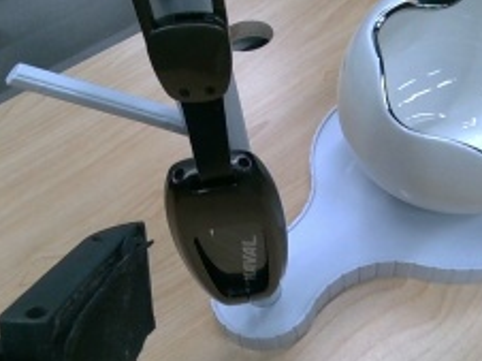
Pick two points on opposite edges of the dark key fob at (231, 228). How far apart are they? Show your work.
True size ~ 4.0 cm
Endpoints: (173, 238), (282, 220)
Apparent size = sqrt((282 - 173)**2 + (238 - 220)**2) = 110 px
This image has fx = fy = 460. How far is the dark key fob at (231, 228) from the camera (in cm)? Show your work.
Depth = focal length * true size / apparent size = 460 * 4.0 / 110 = 16.7 cm
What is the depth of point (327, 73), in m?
0.379
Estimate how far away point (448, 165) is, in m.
0.210
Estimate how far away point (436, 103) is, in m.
0.297
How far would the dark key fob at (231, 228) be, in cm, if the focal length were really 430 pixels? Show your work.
Depth = focal length * true size / apparent size = 430 * 4.0 / 110 = 15.6 cm
